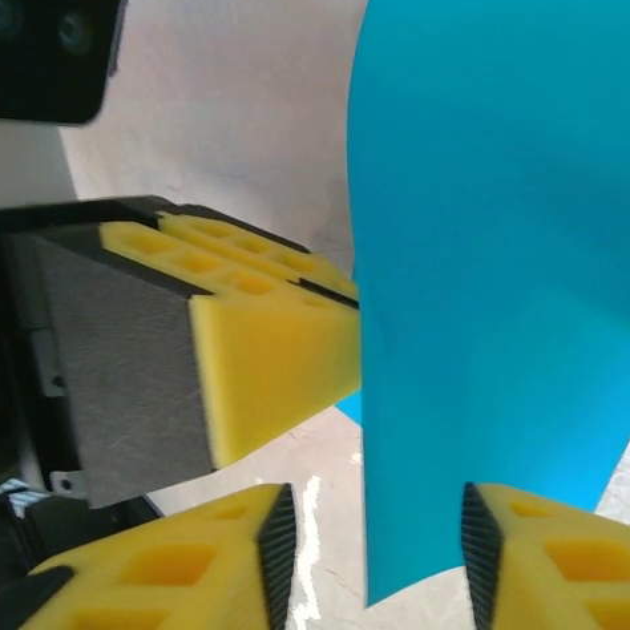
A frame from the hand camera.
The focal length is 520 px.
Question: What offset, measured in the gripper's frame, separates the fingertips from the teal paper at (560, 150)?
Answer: right: 4.2 cm, up: 5.3 cm and forward: 5.7 cm

